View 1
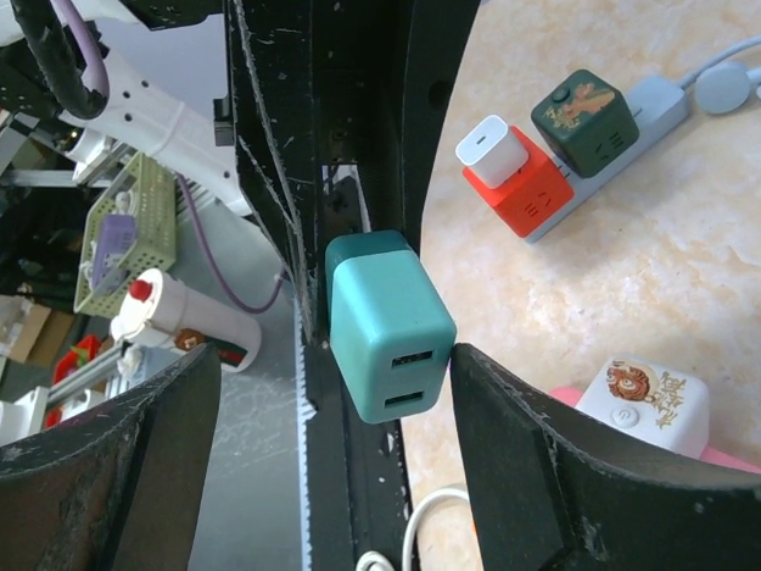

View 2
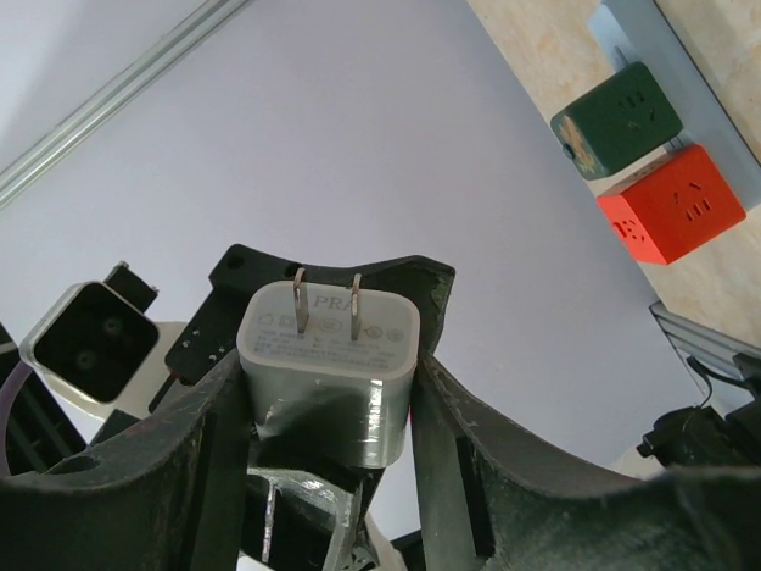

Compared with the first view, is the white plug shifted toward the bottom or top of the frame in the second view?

bottom

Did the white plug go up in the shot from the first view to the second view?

no

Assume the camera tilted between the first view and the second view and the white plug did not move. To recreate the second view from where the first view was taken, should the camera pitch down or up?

up

